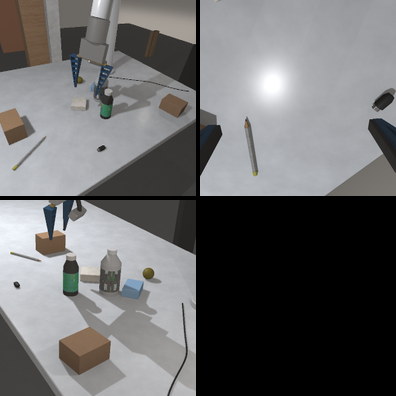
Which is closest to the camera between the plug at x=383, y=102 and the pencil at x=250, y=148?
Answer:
plug
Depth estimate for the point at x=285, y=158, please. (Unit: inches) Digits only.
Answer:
13.6
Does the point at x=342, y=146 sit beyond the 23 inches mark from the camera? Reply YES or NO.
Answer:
NO.
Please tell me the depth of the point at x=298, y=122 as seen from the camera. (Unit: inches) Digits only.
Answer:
11.7
